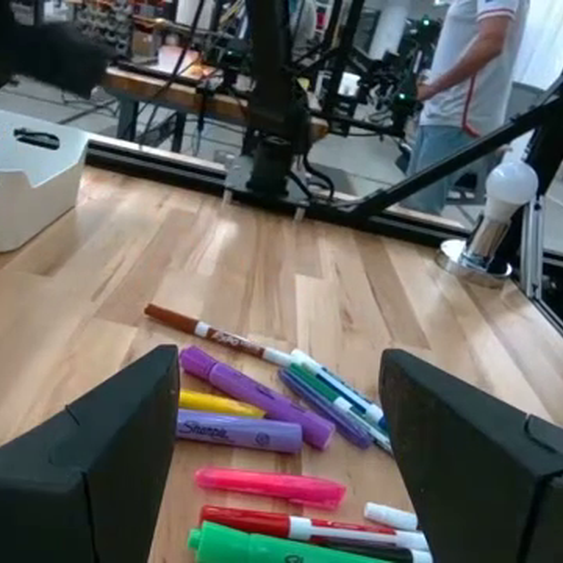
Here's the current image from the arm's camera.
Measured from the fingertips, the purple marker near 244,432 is 21.6 cm away.
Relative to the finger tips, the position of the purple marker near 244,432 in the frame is lower.
